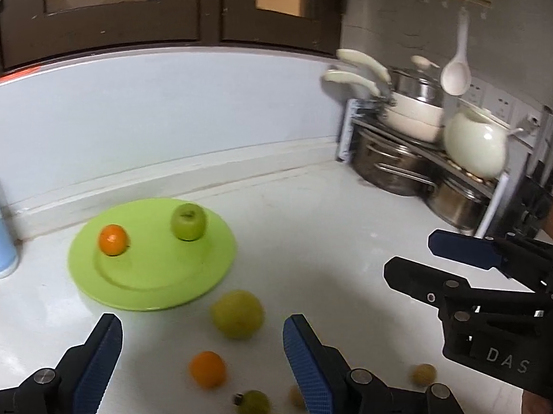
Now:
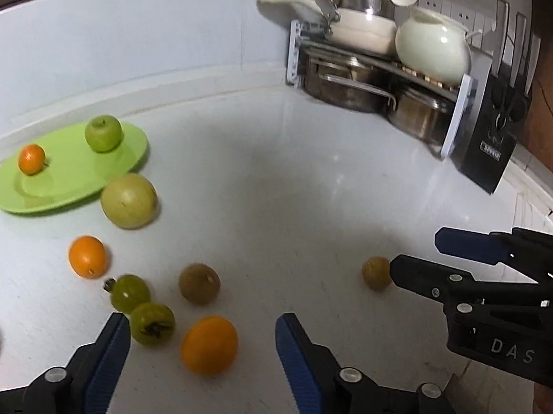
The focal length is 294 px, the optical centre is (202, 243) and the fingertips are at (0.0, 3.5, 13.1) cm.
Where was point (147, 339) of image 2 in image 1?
out of view
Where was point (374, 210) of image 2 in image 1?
[423, 318]
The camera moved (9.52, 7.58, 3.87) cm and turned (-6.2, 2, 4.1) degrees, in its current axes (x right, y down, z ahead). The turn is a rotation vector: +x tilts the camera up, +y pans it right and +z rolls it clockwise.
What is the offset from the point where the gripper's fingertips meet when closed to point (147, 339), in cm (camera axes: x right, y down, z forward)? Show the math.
In image 1: out of view, so can't triangulate
Depth by eye ~ 17.1 cm
Right of the camera ~ -3.4 cm
Down from the camera ~ 5.9 cm
From the fingertips = (right, down, depth) - fingertips = (-3.4, 5.9, 17.1) - (0.0, 3.5, 13.1) = (-3.4, 2.4, 4.0) cm
Is that point where the fingertips would close? no
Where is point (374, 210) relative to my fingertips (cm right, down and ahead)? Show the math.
In image 1: (423, 318)
Lens distortion: too large to triangulate
Depth by eye ~ 28.2 cm
Right of the camera ~ 18.9 cm
Down from the camera ~ -3.7 cm
From the fingertips = (right, down, depth) - fingertips = (18.9, -3.7, 28.2) - (0.0, 3.5, 13.1) = (18.9, -7.2, 15.1) cm
Is that point where the fingertips would close? no
